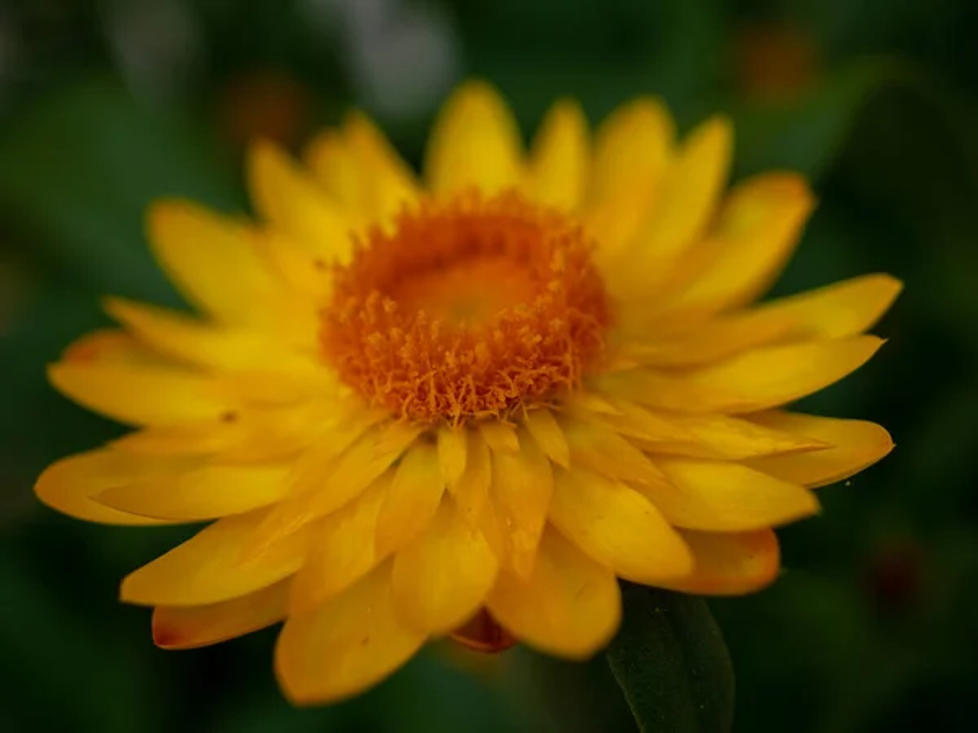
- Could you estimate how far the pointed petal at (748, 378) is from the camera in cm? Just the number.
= 12.6
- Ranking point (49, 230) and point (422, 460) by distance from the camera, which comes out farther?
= point (49, 230)
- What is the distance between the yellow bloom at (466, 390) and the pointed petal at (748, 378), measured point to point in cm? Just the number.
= 1.9
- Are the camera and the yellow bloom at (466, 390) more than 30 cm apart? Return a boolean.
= False
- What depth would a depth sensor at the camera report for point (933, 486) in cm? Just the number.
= 14.2
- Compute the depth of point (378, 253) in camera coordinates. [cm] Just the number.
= 13.6
